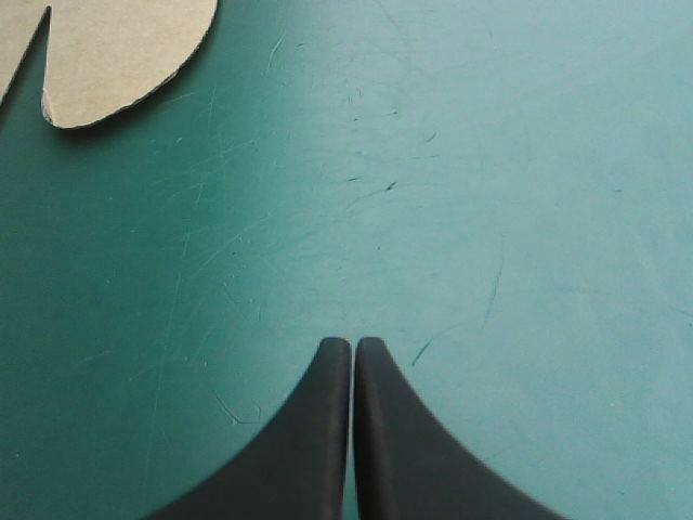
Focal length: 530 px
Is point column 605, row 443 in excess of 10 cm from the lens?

yes

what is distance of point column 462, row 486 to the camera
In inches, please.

Its depth is about 3 in.

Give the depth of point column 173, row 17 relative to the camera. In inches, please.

11 in or so.

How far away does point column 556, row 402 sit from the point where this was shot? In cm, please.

Around 21 cm.

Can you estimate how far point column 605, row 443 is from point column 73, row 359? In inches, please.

About 8 in, straight-line.

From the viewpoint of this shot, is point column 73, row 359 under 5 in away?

no

